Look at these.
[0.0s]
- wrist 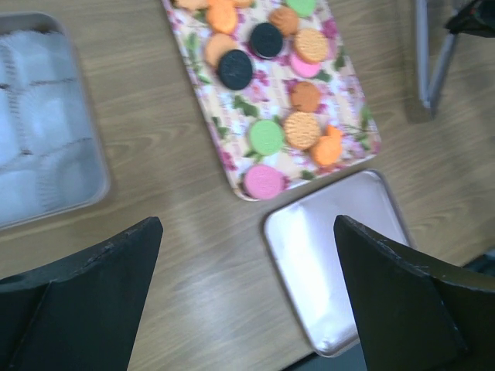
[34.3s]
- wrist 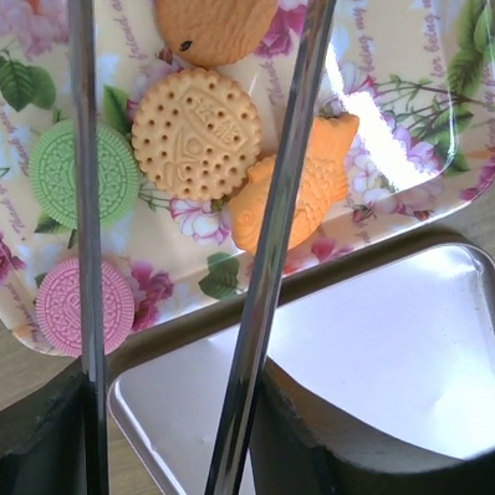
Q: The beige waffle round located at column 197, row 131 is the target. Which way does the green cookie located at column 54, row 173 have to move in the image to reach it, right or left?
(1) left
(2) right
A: (2)
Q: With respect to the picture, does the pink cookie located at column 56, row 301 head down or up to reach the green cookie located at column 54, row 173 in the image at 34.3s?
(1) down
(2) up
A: (2)
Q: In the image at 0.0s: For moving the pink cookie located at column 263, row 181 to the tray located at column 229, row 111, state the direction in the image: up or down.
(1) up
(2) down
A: (1)
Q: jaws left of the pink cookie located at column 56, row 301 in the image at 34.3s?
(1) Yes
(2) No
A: (2)
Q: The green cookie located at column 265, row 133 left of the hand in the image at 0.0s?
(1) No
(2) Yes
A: (1)
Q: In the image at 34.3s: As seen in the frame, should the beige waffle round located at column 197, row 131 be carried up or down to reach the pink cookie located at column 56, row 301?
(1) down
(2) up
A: (1)
